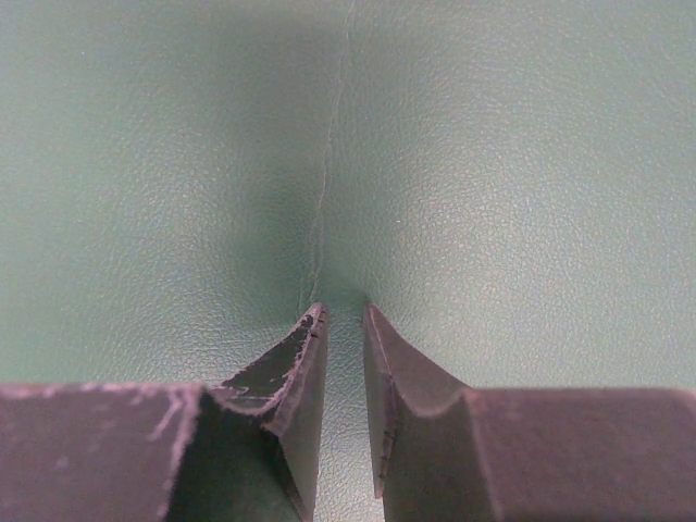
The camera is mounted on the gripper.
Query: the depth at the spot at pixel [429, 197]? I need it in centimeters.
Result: Looks like 14.6 centimeters.
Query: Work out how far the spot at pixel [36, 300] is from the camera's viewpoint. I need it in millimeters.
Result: About 147 millimeters from the camera.
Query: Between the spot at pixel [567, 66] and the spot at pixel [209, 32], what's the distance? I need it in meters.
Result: About 0.118 meters.
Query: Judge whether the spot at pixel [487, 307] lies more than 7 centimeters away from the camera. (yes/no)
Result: yes
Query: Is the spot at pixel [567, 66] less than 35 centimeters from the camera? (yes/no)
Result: yes
